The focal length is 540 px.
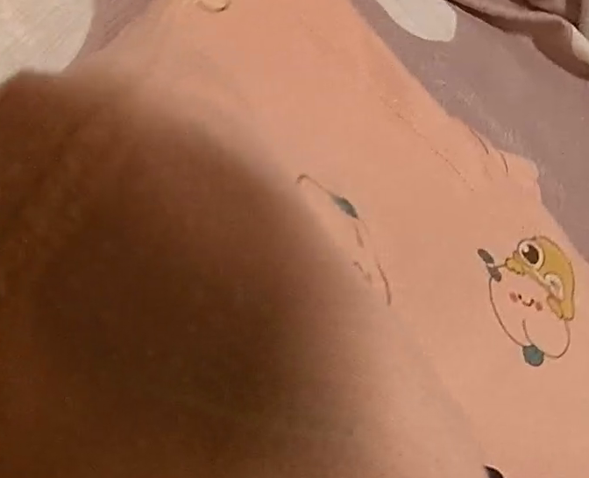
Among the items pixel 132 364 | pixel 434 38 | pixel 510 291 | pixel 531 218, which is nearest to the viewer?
pixel 132 364

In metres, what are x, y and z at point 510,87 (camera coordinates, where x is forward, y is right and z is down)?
(0.237, 0.101, -0.075)

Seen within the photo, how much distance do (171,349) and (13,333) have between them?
24mm

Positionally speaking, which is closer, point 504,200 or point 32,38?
point 32,38

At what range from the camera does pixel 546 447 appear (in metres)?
0.134

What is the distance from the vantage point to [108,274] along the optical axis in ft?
0.246

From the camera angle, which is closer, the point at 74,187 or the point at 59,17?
the point at 74,187

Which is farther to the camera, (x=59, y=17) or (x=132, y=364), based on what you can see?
(x=59, y=17)

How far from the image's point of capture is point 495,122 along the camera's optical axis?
0.207 metres

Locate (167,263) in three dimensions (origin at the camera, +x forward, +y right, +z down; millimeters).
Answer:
(78, -19, 3)

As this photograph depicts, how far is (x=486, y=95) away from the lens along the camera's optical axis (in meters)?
0.212

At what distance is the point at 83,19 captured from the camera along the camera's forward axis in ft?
0.336

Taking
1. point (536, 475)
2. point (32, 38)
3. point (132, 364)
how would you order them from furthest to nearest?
point (536, 475) → point (32, 38) → point (132, 364)

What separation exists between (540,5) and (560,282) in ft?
0.705

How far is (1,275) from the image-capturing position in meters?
0.071

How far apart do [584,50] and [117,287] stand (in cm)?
32.6

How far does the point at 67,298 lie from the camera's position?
0.238 feet

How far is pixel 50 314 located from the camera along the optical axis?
7.1 centimetres

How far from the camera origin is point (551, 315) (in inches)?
6.26

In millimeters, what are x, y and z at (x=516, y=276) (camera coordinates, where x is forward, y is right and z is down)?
(156, 68, 11)

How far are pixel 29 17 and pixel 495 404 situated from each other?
0.144 meters

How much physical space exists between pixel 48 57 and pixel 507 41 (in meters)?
0.248

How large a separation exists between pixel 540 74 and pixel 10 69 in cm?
27.2
